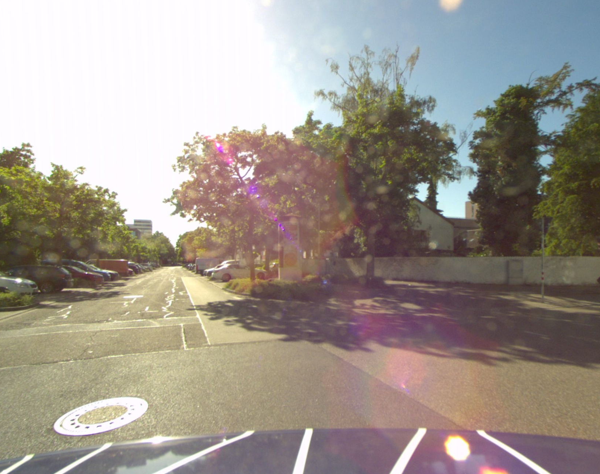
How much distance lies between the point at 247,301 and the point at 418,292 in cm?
824

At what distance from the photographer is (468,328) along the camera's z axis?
821 cm

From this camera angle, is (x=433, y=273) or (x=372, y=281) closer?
(x=372, y=281)

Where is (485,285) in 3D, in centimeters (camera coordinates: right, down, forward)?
(1082, 285, 1894)

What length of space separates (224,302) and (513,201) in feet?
55.3

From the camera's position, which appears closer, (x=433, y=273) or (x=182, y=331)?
(x=182, y=331)

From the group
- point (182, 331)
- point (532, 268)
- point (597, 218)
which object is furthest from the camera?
point (597, 218)

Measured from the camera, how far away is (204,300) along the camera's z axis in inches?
550

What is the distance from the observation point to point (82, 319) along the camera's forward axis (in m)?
9.83

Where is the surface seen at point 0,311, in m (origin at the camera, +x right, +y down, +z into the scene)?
(-9.52, 2.39, 10.80)

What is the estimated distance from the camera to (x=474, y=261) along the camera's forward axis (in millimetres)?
19317

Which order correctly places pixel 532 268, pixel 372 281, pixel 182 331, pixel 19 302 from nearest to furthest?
1. pixel 182 331
2. pixel 19 302
3. pixel 372 281
4. pixel 532 268

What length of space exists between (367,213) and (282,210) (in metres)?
8.73

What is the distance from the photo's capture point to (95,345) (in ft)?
21.6

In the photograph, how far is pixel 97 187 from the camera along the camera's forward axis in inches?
941

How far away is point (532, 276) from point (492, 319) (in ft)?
38.8

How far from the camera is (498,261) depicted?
1894 cm

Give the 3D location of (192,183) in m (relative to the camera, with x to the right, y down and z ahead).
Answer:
(-5.48, -2.71, 17.59)

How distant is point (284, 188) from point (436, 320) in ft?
27.5

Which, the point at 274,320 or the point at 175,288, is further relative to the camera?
the point at 175,288

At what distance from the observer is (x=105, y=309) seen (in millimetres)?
11832

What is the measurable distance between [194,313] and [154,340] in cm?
360

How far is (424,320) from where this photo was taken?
9.45 m
